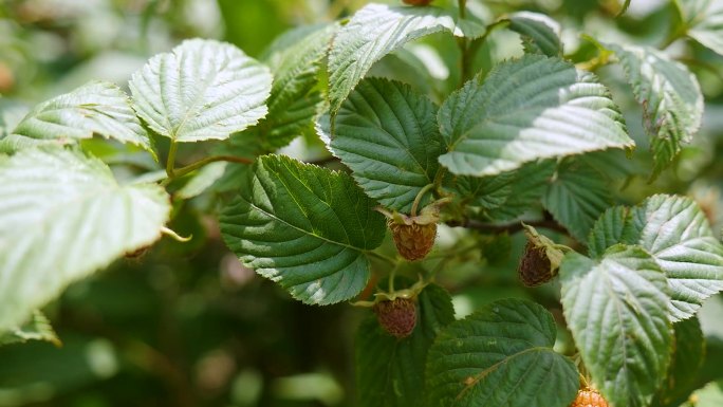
the green leaf at column 526, row 116/the branch at column 507, row 226 farther from lens ... The branch
lens-to-unripe raspberry at column 539, row 259 distance ... 13.3 inches
distance between the green leaf at column 526, row 116 and the green stem at column 202, row 164 ... 4.6 inches
the unripe raspberry at column 539, row 259 width (real) ... 0.5 inches
estimated width of the green stem at column 202, row 164 ... 0.1 inches
